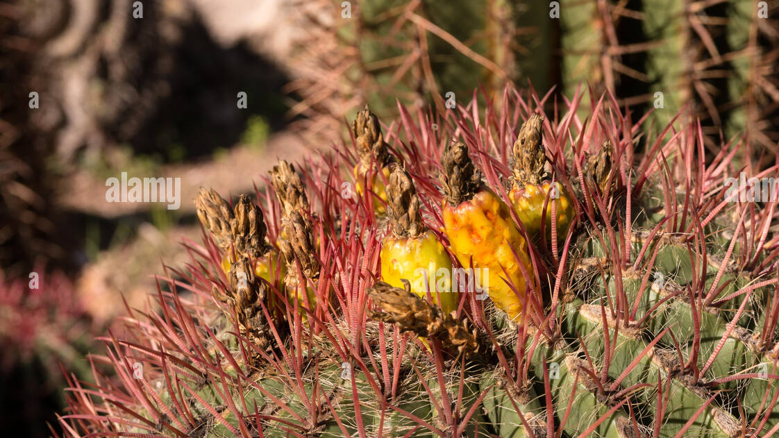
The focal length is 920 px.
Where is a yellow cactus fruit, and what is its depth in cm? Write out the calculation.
Position in the image: (484, 233)
Edge pixels: (448, 148), (520, 314)
Size in pixels = sqrt((520 - 448)^2 + (314 - 148)^2) = 181 px
Physical size: about 6.2 cm
Distance from the camera = focal length * physical size / size in pixels = 920 * 6.2 / 181 = 31.5 cm
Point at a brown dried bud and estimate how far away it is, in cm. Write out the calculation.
Position in the image: (421, 317)
Edge pixels: (369, 291), (478, 348)
Size in pixels = sqrt((478 - 369)^2 + (348 - 291)^2) = 123 px
Physical size: about 3.9 cm
Distance from the camera = focal length * physical size / size in pixels = 920 * 3.9 / 123 = 29.2 cm
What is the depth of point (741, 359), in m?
0.323
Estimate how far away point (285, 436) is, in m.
0.305
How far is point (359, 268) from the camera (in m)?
0.316
